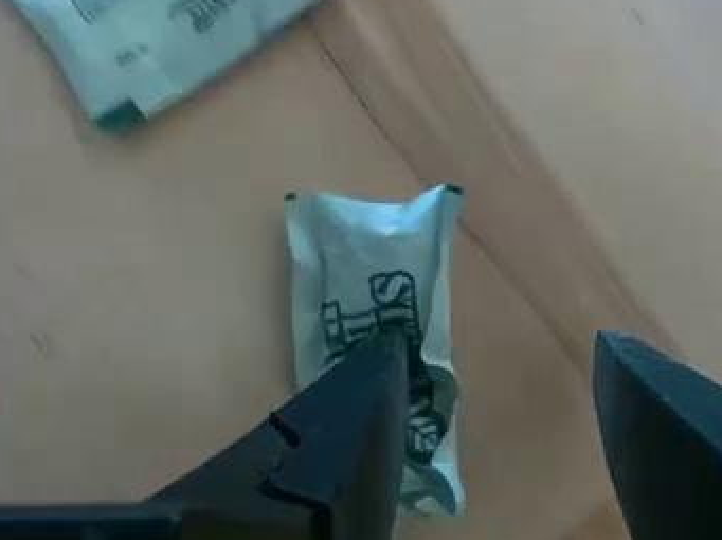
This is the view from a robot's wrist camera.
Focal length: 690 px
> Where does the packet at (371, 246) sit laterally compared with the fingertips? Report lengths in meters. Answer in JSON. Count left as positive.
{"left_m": 0.022}
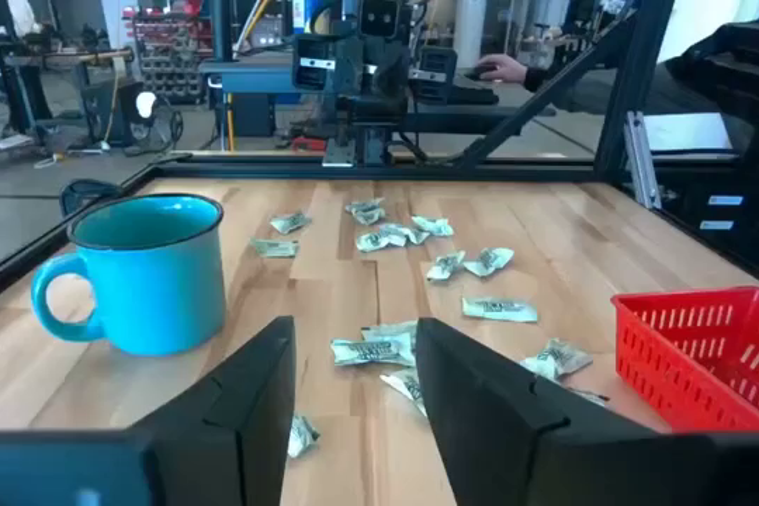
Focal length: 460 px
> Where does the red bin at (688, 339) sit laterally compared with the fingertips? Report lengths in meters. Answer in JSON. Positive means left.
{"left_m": -0.249}
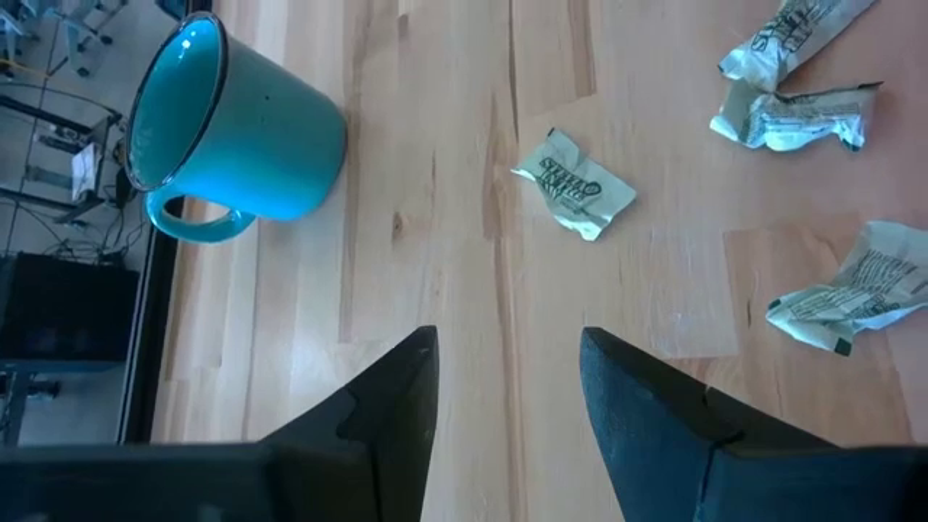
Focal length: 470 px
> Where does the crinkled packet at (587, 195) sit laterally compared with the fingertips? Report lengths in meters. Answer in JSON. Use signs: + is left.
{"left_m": -0.044}
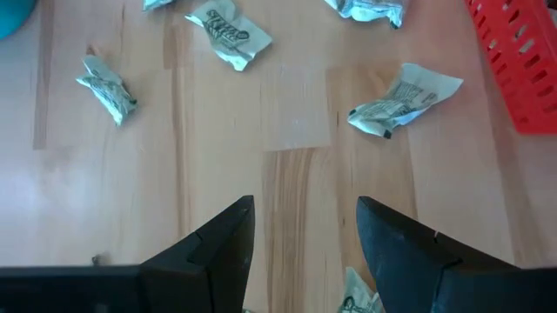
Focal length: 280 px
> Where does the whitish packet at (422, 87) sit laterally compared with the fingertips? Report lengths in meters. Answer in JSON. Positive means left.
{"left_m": -0.068}
